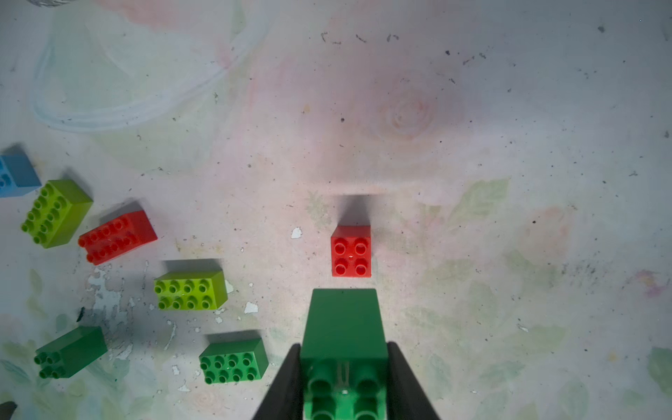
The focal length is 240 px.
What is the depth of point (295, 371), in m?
0.078
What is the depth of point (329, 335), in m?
0.088
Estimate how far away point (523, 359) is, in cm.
22.8
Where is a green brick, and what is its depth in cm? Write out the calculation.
Pixel: (232, 362)
Opposite edges: (200, 365), (266, 358)
Size in the image = √((266 - 200)² + (365 - 358)²) = 66 px
True size ≈ 7.0 cm
Depth = focal length × true size / size in the image = 240 × 7.0 / 66 = 25.5 cm
